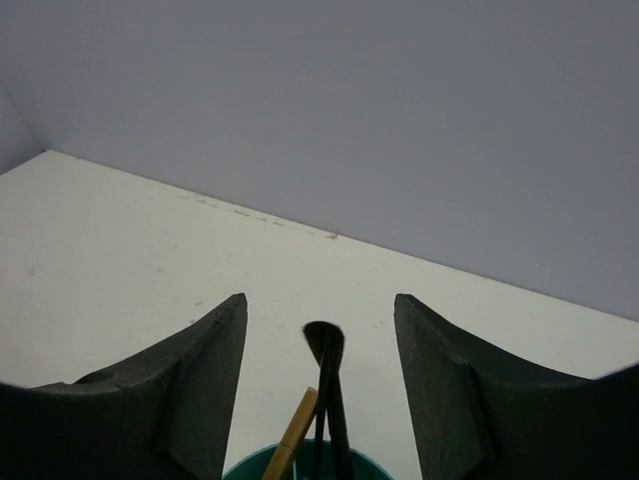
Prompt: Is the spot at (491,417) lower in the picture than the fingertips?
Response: Yes.

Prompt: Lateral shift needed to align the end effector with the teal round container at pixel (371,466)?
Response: Right: 1.3in.

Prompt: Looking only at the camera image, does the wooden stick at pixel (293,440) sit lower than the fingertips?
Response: Yes.

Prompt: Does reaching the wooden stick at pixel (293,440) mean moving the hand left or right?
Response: Left.

